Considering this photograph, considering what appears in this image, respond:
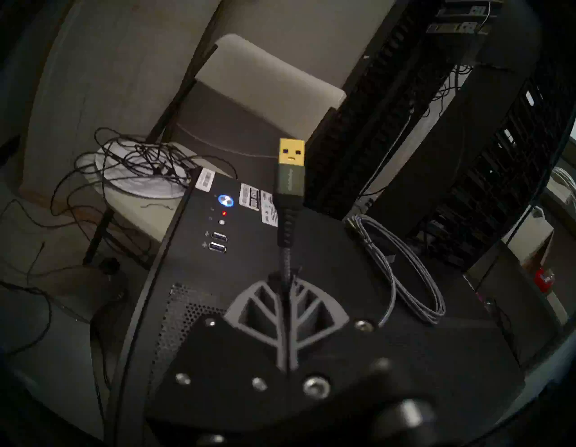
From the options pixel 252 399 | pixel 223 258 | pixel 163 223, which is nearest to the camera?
pixel 252 399

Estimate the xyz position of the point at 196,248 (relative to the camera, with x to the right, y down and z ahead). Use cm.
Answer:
(-7.1, 2.4, 17.0)

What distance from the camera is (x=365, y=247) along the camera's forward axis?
31.3 cm

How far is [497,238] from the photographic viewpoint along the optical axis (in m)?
0.481

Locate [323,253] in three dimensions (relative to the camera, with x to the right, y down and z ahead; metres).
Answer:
(0.046, 0.042, 0.258)

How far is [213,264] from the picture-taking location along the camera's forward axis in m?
0.169

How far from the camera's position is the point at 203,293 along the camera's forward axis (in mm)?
145

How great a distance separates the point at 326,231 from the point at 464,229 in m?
0.377

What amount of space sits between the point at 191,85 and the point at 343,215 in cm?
95.7

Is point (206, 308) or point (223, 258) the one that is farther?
point (223, 258)

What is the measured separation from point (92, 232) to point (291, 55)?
1.111 metres

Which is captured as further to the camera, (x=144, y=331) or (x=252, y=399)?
(x=144, y=331)

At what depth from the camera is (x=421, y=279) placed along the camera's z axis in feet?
1.120

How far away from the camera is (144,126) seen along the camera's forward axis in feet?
2.468

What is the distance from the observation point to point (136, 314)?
111mm

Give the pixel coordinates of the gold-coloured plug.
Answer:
(291, 152)

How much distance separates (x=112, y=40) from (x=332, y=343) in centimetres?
105.3

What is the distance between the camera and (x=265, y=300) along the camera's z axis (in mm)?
100
